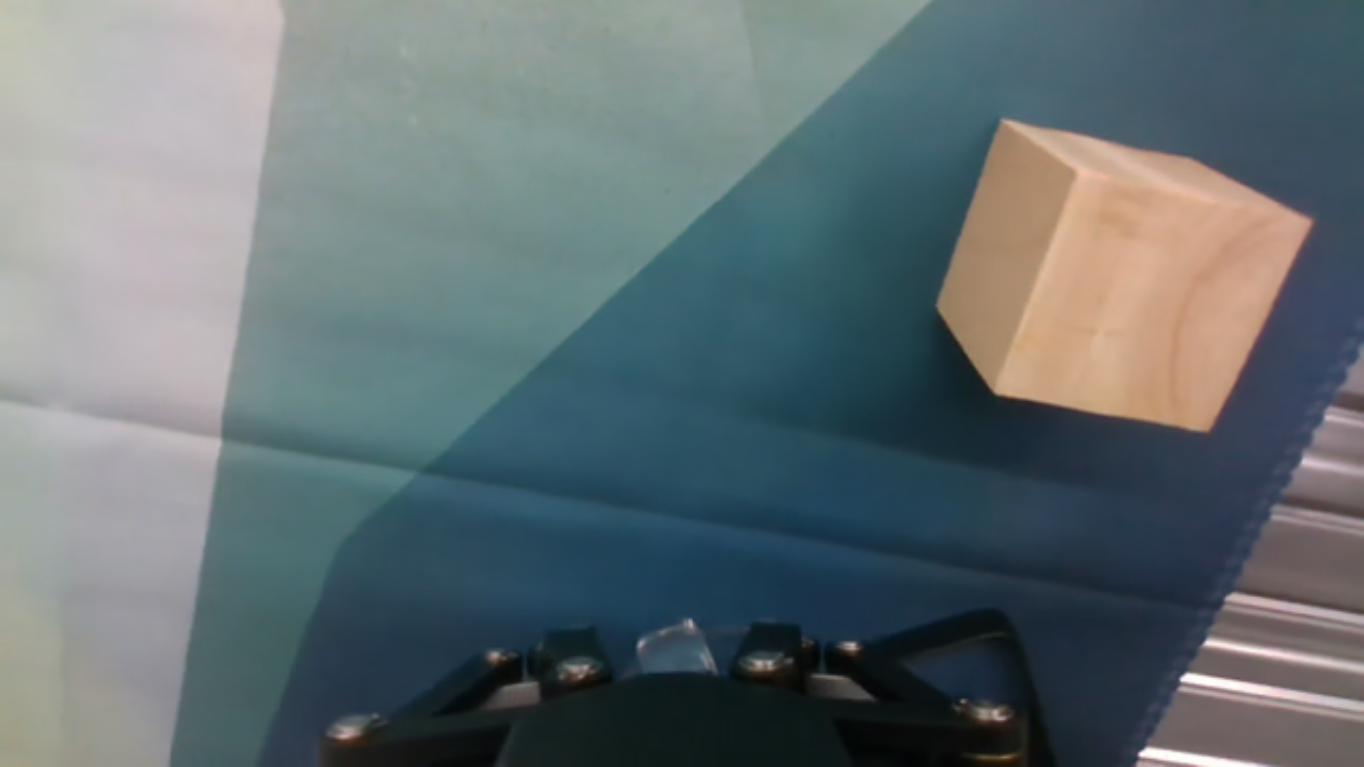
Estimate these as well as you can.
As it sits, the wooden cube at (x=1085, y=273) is 60 millimeters tall.
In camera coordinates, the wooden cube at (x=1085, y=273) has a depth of 230 millimeters.
